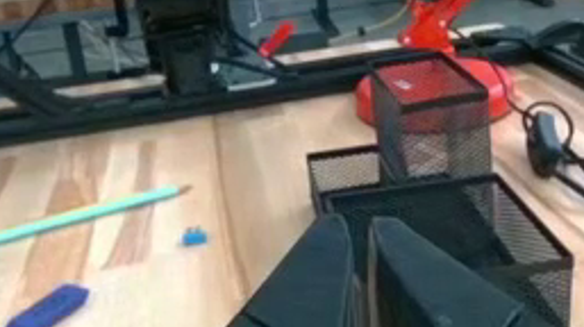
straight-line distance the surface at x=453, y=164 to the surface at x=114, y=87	0.52 metres
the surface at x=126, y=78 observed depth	0.90 metres
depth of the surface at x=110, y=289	0.47 metres
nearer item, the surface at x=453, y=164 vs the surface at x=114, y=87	the surface at x=453, y=164
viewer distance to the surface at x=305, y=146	0.65 metres
